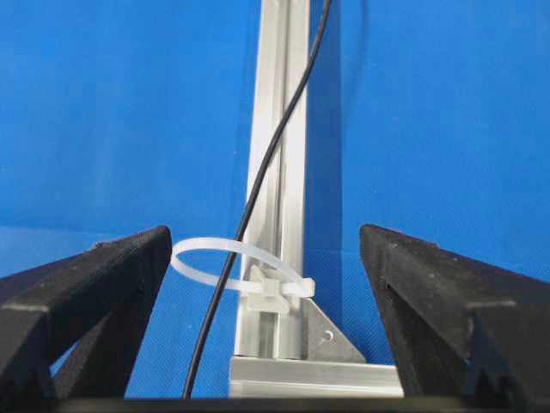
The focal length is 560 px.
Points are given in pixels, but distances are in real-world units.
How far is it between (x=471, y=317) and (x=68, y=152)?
0.28 meters

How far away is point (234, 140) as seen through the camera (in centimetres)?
32.7

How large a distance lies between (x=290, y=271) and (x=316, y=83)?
0.16m

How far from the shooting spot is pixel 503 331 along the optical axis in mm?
78

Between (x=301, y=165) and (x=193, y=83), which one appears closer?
(x=301, y=165)

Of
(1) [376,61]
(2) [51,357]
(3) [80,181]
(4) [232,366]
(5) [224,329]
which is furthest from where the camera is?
(1) [376,61]

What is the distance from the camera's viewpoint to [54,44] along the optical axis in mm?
357

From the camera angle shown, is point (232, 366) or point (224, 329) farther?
point (224, 329)

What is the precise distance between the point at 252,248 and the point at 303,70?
0.448 ft

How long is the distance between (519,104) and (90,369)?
0.31 metres

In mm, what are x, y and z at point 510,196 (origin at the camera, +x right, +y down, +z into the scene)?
(134, -10, 313)

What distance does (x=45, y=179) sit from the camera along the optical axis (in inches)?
12.29

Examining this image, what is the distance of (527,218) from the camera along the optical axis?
12.08 inches

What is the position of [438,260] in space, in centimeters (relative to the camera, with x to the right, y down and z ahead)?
(3.3, 0.9, 11.0)

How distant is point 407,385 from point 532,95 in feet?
0.92

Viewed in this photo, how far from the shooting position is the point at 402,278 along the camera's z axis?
0.12m

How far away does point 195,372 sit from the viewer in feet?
0.85

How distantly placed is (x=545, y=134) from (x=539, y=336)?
29.4cm

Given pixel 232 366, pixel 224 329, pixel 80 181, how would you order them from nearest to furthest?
pixel 232 366 < pixel 224 329 < pixel 80 181

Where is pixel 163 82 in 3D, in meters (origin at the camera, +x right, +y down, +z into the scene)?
(-0.067, -0.081, 0.345)

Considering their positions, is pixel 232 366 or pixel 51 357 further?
pixel 232 366

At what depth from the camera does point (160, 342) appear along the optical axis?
27.2 centimetres

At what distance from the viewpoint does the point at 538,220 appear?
30.6 cm
